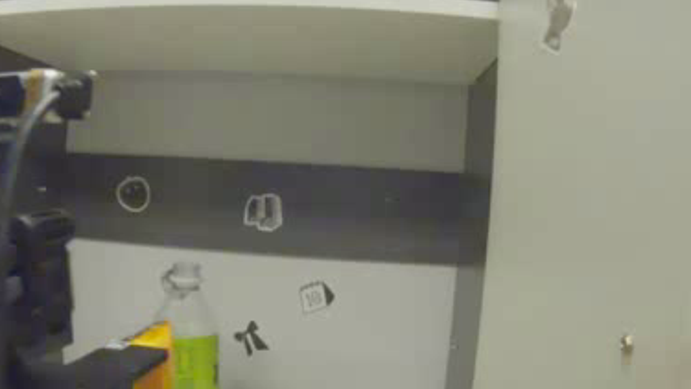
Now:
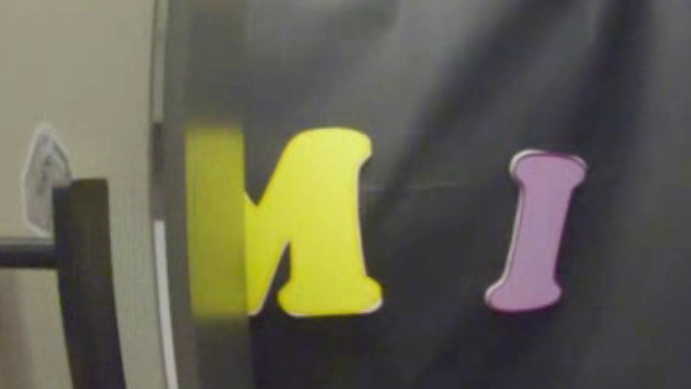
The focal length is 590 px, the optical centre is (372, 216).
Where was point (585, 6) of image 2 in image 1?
out of view
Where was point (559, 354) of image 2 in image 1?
out of view
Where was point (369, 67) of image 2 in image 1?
hidden
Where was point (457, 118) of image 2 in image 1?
hidden
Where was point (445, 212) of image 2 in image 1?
hidden
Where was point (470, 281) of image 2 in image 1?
hidden
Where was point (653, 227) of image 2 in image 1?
out of view
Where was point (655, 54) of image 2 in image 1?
out of view
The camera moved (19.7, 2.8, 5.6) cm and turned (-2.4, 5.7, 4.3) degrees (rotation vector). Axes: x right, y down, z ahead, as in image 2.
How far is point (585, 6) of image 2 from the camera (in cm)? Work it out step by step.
Match in image 1: out of view, so can't triangulate
Depth ≈ 89.4 cm
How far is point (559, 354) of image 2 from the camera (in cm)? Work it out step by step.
Match in image 1: out of view, so can't triangulate
Depth ≈ 93.9 cm
